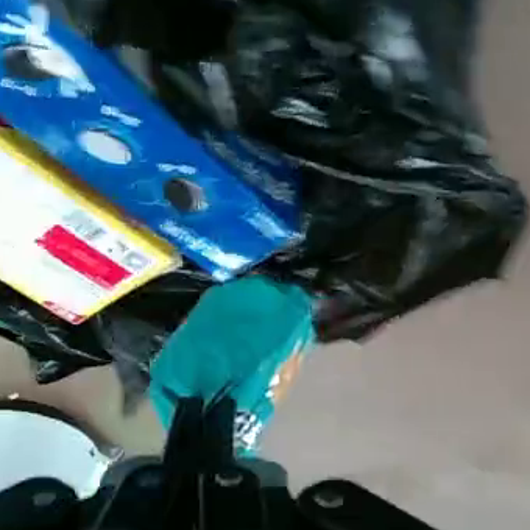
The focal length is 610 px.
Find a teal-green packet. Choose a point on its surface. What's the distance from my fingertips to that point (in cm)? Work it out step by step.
Where the fingertips would meet: at (207, 429), depth ≈ 15.6 cm
Teal-green packet: at (225, 346), depth ≈ 16.9 cm
Forward = object depth - fingertip depth = 16.9 - 15.6 = 1.3 cm
Right of the fingertips ≈ 0.4 cm
Down from the fingertips ≈ -1.9 cm
Distance = √(forward² + right² + down²) = √(1.3² + 0.4² + (-1.9)²) = 2.3 cm
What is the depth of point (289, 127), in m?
0.203
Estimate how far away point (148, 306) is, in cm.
38.2
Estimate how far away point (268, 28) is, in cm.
18.3
